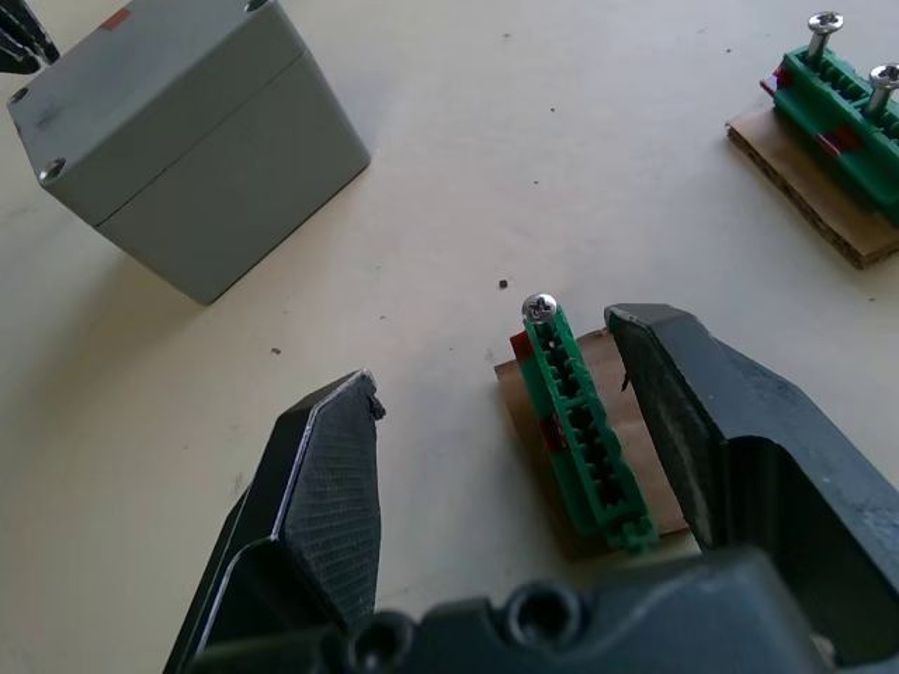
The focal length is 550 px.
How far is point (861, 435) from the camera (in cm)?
10.0
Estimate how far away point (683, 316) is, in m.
0.087
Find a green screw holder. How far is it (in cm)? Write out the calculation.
Pixel: (582, 428)
Edges: (524, 303), (624, 549)
Size in the image = sqrt((624 - 524)**2 + (549 - 303)**2) = 266 px
True size ~ 5.4 cm
Depth = focal length * true size / size in the image = 550 * 5.4 / 266 = 11.2 cm
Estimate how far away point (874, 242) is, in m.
0.119
